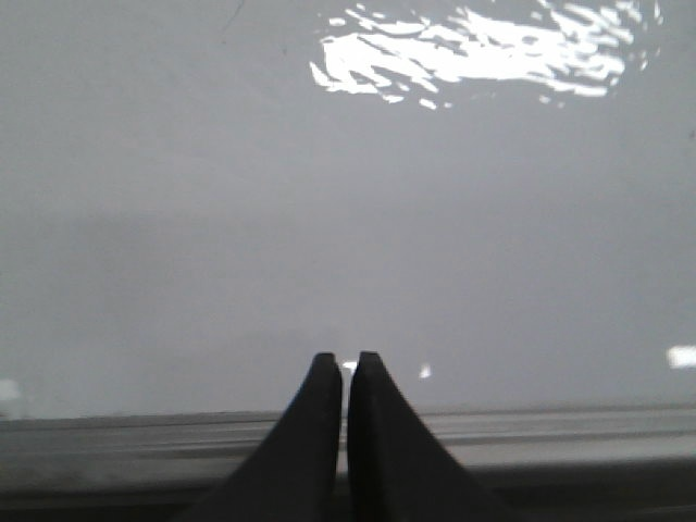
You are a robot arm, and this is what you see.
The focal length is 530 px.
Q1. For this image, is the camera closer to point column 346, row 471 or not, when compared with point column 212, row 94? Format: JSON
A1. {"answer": true}

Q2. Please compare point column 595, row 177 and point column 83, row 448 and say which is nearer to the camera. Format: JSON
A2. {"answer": "point column 83, row 448"}

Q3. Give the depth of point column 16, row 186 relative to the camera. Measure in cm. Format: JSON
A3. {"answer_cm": 15.7}

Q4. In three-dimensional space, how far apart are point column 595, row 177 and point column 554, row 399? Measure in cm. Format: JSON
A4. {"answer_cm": 7.2}

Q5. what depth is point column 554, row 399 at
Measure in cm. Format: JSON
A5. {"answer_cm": 16.5}

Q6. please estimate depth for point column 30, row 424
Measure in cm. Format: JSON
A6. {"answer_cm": 14.9}

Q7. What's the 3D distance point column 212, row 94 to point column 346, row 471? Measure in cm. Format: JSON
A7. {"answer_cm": 11.5}

